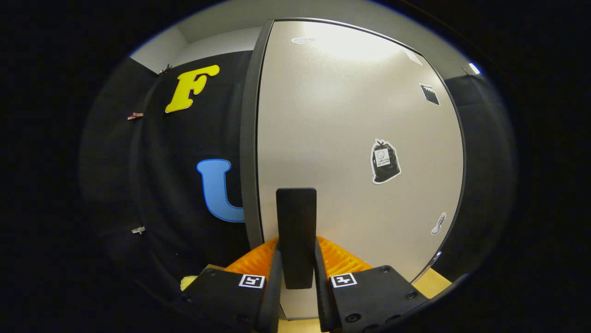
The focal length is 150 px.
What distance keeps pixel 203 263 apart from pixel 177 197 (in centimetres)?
41.9

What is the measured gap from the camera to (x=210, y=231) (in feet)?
1.774

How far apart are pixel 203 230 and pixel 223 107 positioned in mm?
628

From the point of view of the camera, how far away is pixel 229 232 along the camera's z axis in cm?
55.6

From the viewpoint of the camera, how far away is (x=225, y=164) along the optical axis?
1.820ft

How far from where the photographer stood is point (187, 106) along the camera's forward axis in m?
0.496

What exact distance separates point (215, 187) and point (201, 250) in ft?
1.295

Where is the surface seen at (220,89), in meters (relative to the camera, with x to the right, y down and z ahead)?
(-0.357, -0.434, 0.521)

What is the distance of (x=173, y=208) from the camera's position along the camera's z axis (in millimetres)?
499

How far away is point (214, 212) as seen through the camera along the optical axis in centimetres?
54.6

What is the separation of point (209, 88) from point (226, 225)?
724 mm

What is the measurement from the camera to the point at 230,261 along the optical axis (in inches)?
21.95

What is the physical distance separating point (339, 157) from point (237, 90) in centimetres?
63.9

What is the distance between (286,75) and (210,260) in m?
0.870

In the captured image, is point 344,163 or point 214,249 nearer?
point 344,163

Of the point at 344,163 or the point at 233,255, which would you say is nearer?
the point at 344,163

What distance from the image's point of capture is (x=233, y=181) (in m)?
0.561

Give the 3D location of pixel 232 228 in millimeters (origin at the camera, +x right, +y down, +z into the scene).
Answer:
(-282, 270, 559)

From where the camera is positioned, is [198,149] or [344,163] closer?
[344,163]

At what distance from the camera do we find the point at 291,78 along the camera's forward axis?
0.139m

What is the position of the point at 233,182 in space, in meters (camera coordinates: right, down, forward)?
(-0.262, 0.045, 0.561)
